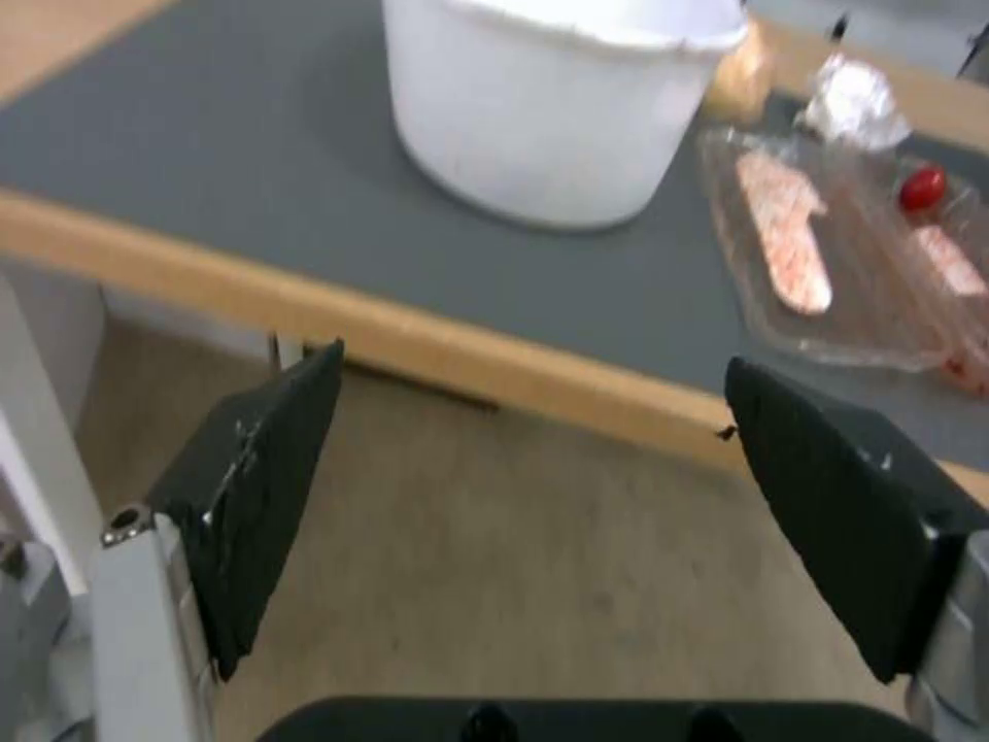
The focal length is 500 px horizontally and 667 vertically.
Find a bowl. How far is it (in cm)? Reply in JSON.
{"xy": [556, 113], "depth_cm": 24.6}
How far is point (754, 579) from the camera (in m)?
1.048
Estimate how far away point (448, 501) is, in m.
1.034
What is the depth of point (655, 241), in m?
0.311
